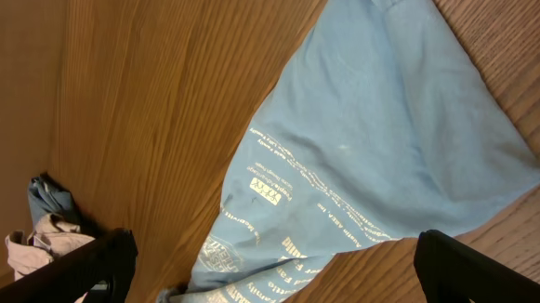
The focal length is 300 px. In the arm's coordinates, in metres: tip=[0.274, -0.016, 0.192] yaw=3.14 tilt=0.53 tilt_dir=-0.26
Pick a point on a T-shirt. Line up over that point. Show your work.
T-shirt: at (370, 136)
Going straight down, the gripper lands at: (391, 115)
Offset right in the picture ~ -0.016 m
Offset up in the picture ~ -0.022 m
Picture right, in the arm's axes = (cos(yaw), sin(yaw)) = (cos(3.14), sin(3.14)) = (-1.000, 0.002)
Picture up, in the arm's axes = (-sin(yaw), cos(yaw)) = (-0.002, -1.000)
Move = offset right * picture right + offset up * picture up = -0.016 * (-1.000, 0.002) + (-0.022) * (-0.002, -1.000) = (0.016, 0.022) m
New position = tip + move = (0.274, -0.016) + (0.016, 0.022) = (0.290, 0.006) m
Distance to move = sqrt(0.016**2 + 0.022**2) = 0.027 m
Lined up before moving (within 0.02 m)? 0.027 >= 0.02, so no
